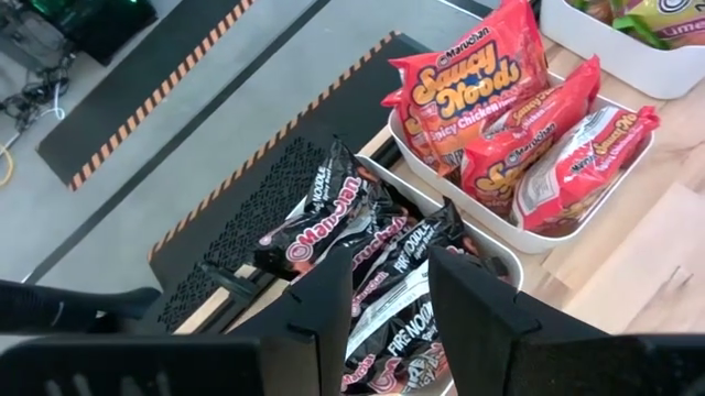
<question>The black mat seen at [238, 220] and the surface at [616, 216]: which of them is farther from the lens?</question>
<answer>The black mat seen at [238, 220]</answer>
<question>How far is it from the black mat seen at [238, 220] over to the surface at [566, 129]? A rough figure will do.</question>
<answer>0.7 m</answer>
<question>Compute the depth of the surface at [143, 237] in camera coordinates. A rough figure will do.</question>
<answer>1.5 m</answer>
<question>How far is the surface at [336, 40] from me, looking through this camera? A rough figure will do.</question>
<answer>1.7 m</answer>
<question>depth from camera for the surface at [227, 114]
A rough figure will do.</question>
<answer>1.7 m</answer>
<question>What's the camera depth reading for the surface at [566, 129]? A rough figure will do.</question>
<answer>0.3 m</answer>
